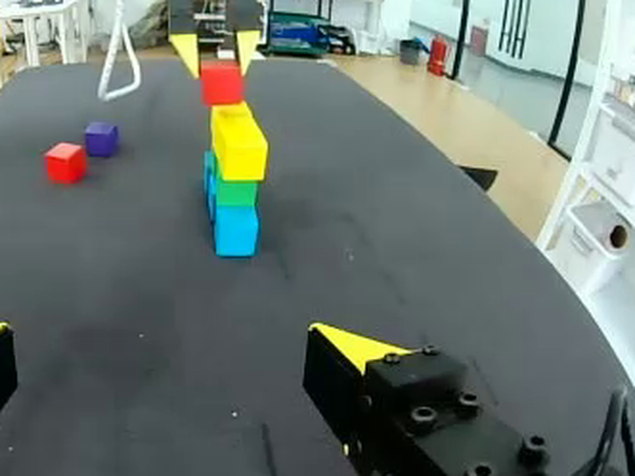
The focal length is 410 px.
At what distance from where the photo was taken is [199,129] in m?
0.485

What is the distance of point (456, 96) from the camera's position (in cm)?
380.3

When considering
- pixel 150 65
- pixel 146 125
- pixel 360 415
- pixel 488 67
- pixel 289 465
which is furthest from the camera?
pixel 488 67

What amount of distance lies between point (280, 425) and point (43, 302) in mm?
178

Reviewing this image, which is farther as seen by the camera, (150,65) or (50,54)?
(50,54)

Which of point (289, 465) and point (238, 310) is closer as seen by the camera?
point (289, 465)

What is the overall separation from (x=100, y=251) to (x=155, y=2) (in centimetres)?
422.9

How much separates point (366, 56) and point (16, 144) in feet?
15.517

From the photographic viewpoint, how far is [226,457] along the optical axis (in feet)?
0.621

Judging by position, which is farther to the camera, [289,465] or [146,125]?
[146,125]

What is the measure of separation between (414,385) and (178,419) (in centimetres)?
17.1

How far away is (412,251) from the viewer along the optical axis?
1.201 ft

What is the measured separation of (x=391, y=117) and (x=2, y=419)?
629 millimetres

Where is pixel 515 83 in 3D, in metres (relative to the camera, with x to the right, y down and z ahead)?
(2.217, -1.454, 3.692)

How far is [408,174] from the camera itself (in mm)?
484

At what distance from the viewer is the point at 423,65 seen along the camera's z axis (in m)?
4.668

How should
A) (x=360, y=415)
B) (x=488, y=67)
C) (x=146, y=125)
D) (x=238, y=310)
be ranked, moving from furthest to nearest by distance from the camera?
(x=488, y=67) > (x=146, y=125) > (x=238, y=310) > (x=360, y=415)

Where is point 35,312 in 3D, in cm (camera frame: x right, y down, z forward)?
(-18.3, 5.7, 22.0)

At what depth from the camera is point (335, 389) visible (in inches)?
3.72

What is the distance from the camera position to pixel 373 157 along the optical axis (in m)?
0.501

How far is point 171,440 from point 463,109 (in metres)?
3.837

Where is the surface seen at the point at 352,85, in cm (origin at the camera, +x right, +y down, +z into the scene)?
(8.1, -28.7, 74.6)

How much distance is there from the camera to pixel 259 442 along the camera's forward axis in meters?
0.201
